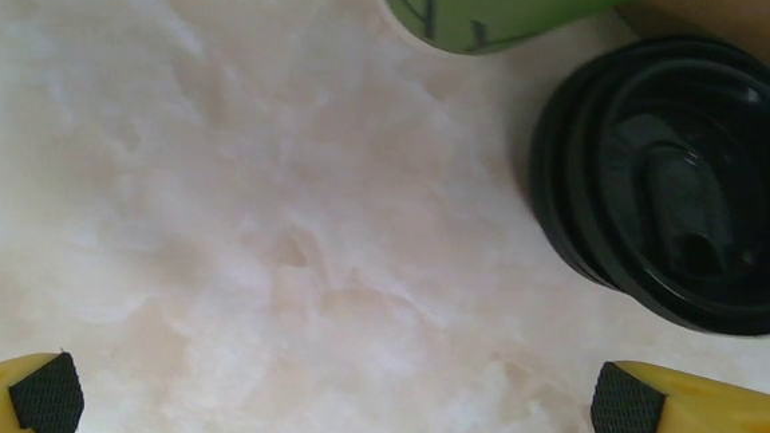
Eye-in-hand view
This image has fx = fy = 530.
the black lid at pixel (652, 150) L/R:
right
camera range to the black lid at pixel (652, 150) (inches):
7.2
